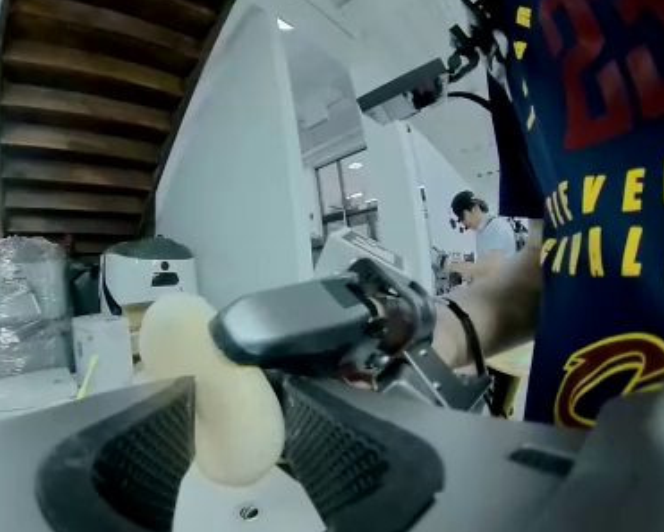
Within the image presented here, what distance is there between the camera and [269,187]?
1231mm

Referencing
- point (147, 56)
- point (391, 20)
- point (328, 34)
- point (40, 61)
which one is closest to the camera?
point (40, 61)

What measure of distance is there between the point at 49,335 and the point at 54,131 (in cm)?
133.3

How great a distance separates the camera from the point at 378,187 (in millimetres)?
1847

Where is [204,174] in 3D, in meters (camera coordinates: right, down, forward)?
(-0.819, -0.617, 1.589)

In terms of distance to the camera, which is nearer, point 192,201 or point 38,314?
point 38,314

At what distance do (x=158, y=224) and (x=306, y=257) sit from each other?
181.6 centimetres

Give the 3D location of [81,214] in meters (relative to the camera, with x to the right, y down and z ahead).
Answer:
(-2.037, -0.420, 1.569)

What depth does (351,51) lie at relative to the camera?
164.9 centimetres

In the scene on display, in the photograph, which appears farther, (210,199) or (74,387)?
(210,199)

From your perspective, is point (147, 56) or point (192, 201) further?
point (192, 201)

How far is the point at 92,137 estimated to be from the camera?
1.205 metres

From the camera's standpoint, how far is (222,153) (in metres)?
1.453

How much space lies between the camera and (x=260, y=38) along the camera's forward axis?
1.206m

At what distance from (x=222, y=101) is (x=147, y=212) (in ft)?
4.059

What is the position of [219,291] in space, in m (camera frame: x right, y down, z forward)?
(-0.665, 0.161, 1.522)

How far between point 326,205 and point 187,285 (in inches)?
215.95

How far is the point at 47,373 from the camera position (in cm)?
69.1

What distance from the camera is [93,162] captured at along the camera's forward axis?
136.0 cm

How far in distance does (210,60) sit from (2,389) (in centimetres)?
233.5

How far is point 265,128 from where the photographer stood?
4.011 ft

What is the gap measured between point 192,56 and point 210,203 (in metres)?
0.979

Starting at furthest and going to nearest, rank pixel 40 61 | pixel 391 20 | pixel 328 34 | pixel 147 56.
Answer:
pixel 391 20
pixel 328 34
pixel 147 56
pixel 40 61
